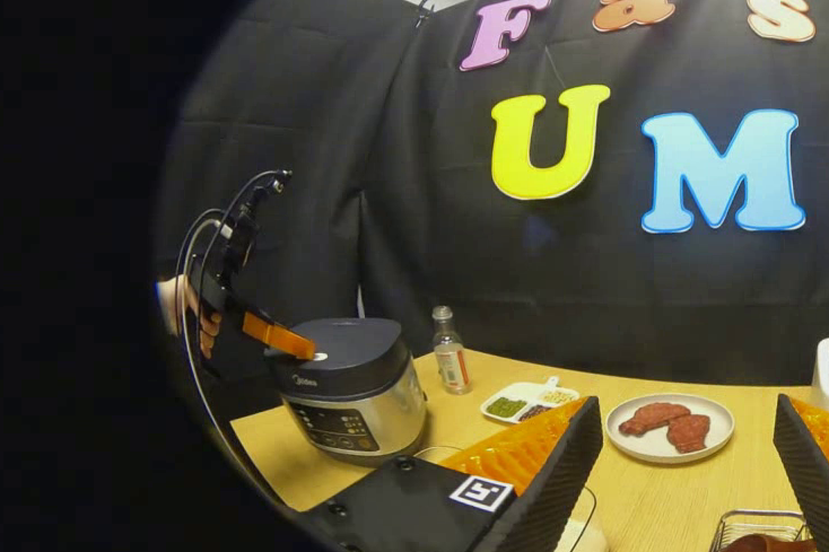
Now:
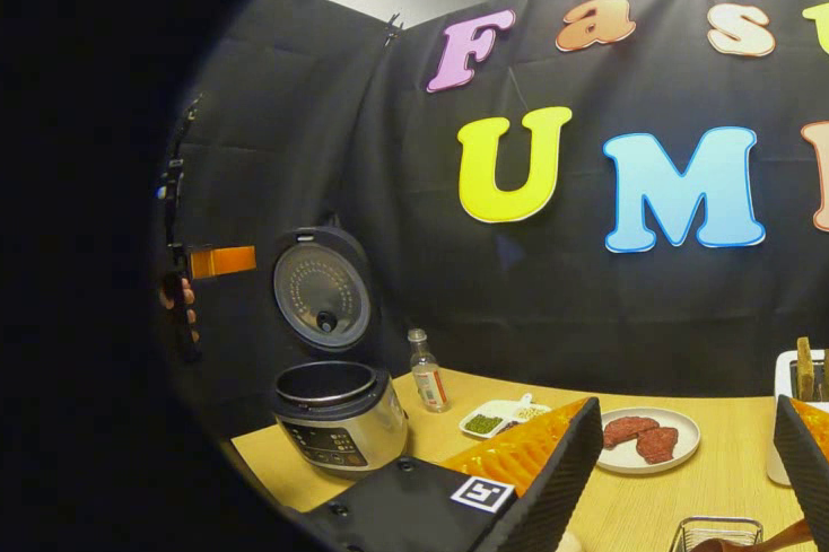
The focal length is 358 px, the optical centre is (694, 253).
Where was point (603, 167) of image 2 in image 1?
[641, 147]
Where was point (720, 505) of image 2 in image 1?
[754, 497]
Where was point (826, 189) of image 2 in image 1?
out of view
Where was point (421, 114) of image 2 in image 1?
[454, 92]
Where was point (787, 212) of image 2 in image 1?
[827, 198]
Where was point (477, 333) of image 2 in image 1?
[504, 313]
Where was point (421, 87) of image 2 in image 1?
[454, 66]
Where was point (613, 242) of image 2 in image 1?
[650, 222]
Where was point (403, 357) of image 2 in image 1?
[426, 336]
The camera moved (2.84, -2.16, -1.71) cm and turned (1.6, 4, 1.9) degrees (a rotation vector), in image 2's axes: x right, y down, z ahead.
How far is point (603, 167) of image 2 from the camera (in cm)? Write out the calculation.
Same point in image 1: (641, 147)
Lens distortion: too large to triangulate
Depth by eye ≈ 77.8 cm
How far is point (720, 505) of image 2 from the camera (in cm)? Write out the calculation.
Same point in image 1: (754, 497)
Lens distortion: too large to triangulate
Depth by eye ≈ 36.2 cm
